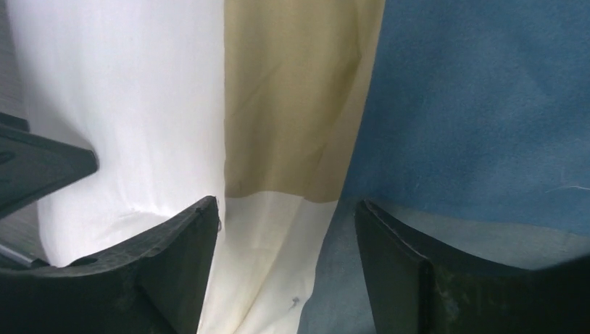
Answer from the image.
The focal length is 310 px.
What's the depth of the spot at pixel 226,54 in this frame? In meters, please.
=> about 0.141 meters
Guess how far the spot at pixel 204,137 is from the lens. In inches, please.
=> about 6.4 inches
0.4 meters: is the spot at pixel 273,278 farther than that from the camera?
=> nope
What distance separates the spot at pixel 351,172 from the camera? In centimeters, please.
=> about 14.6 centimeters
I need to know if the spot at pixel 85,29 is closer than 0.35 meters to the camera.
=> yep
